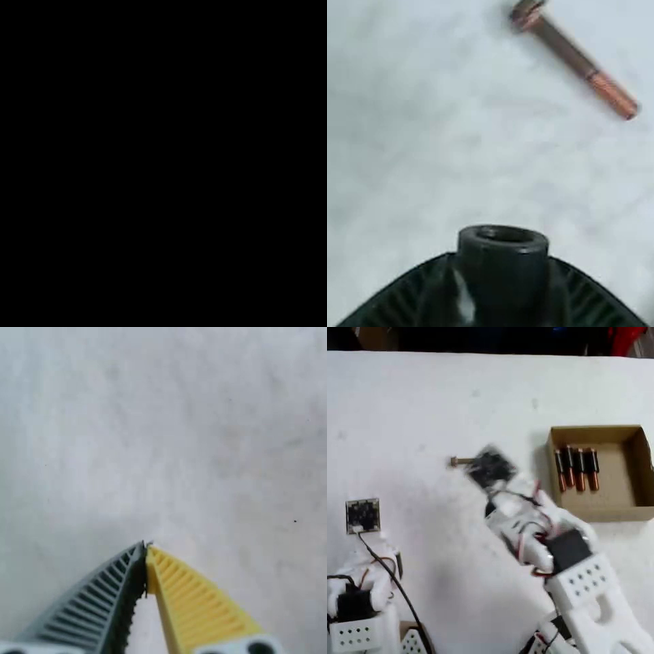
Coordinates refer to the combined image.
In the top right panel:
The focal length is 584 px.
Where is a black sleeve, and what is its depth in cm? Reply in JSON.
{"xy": [496, 314], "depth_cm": 12.2}
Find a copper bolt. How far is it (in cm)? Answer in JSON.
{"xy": [574, 56], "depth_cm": 25.2}
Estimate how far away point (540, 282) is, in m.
0.126
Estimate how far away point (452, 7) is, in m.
0.256
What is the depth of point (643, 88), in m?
0.266
